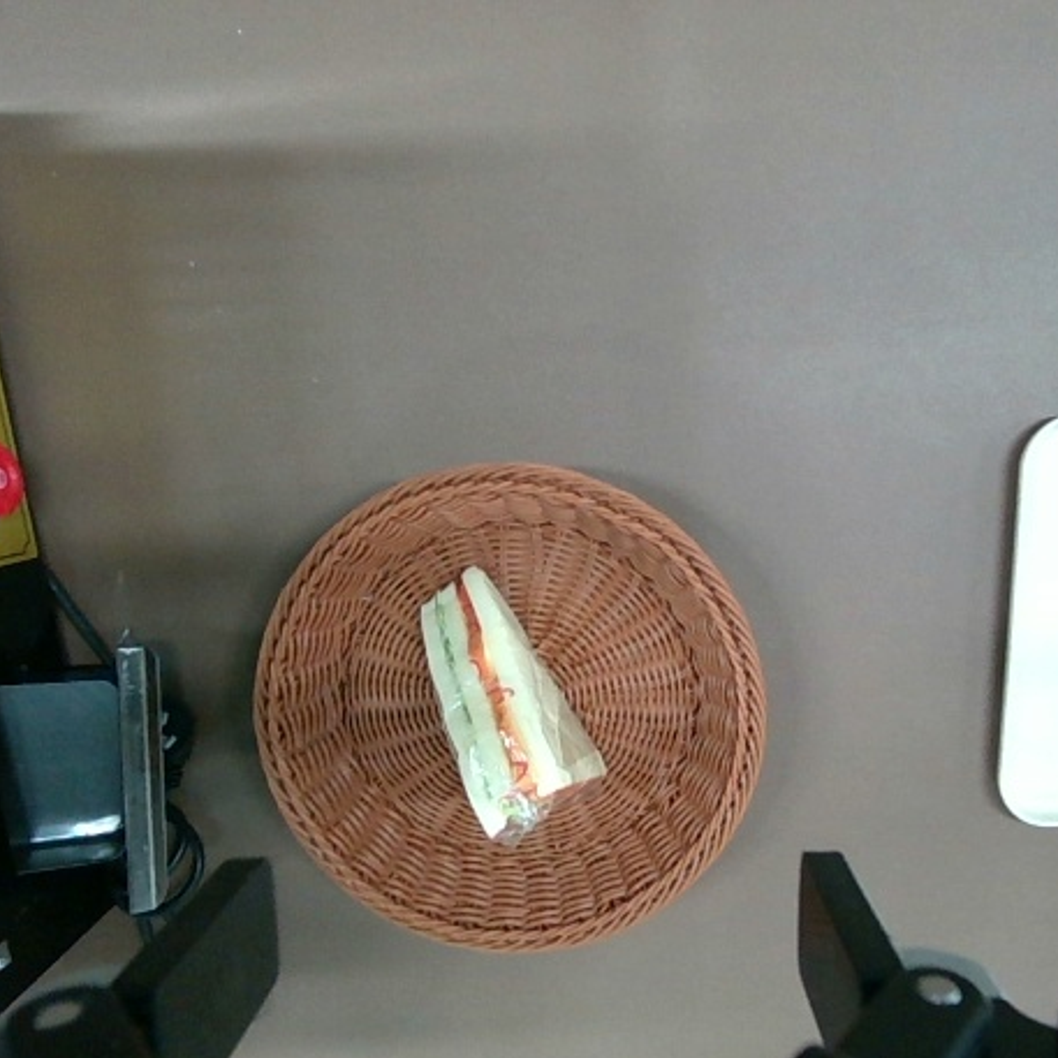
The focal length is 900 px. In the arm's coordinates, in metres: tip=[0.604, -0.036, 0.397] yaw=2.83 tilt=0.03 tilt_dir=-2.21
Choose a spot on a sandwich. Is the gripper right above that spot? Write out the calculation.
Sandwich: pixel (503, 704)
Where the gripper would land: (624, 568)
Offset right in the picture ≈ -0.064 m
Offset up in the picture ≈ -0.060 m
Picture right, in the arm's axes = (cos(yaw), sin(yaw)) = (cos(2.83), sin(2.83)) = (-0.952, 0.307)
Picture up, in the arm's axes = (-sin(yaw), cos(yaw)) = (-0.307, -0.952)
Move = offset right × picture right + offset up × picture up = -0.064 × (-0.952, 0.307) + (-0.060) × (-0.307, -0.952) = (0.079, 0.037) m
Target = tip + move = (0.604, -0.036) + (0.079, 0.037) = (0.683, 0.001) m
Distance to move = √(0.079² + 0.037²) = 0.087 m
Lined up (within 0.02 m)? 0.087 ≥ 0.02, so no
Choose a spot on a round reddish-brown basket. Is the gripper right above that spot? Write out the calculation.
Round reddish-brown basket: pixel (346, 788)
Where the gripper would land: (624, 568)
Offset right in the picture ≈ -0.173 m
Offset up in the picture ≈ -0.134 m
Picture right, in the arm's axes = (cos(yaw), sin(yaw)) = (cos(2.83), sin(2.83)) = (-0.952, 0.307)
Picture up, in the arm's axes = (-sin(yaw), cos(yaw)) = (-0.307, -0.952)
Move = offset right × picture right + offset up × picture up = -0.173 × (-0.952, 0.307) + (-0.134) × (-0.307, -0.952) = (0.206, 0.074) m
Target = tip + move = (0.604, -0.036) + (0.206, 0.074) = (0.810, 0.038) m
Distance to move = √(0.206² + 0.074²) = 0.219 m
Lined up (within 0.02 m)? 0.219 ≥ 0.02, so no
